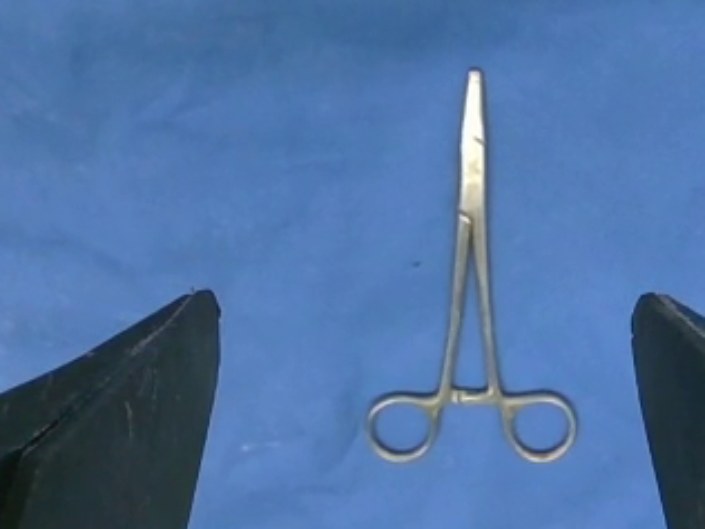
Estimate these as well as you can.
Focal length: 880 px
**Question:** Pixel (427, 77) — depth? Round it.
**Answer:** 23 cm.

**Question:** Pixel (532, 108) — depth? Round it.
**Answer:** 24 cm.

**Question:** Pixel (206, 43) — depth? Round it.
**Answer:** 23 cm.

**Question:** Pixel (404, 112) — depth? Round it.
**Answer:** 24 cm.

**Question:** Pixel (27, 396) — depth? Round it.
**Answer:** 10 cm.

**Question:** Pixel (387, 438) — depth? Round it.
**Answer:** 30 cm.

